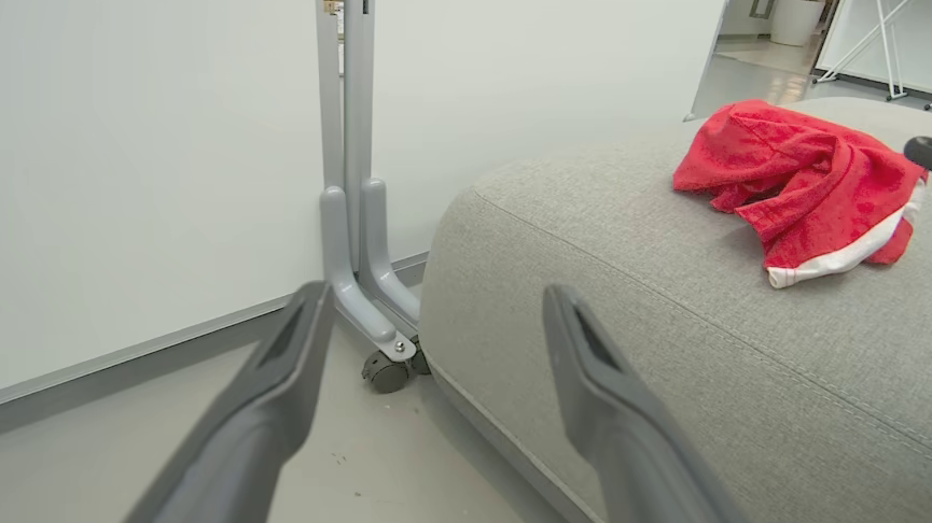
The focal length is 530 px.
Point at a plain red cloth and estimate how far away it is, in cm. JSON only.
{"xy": [803, 173], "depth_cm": 39.2}
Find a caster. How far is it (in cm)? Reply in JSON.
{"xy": [386, 372], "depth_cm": 73.1}
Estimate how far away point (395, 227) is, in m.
0.876
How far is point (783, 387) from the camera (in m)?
0.340
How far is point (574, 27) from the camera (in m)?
0.922
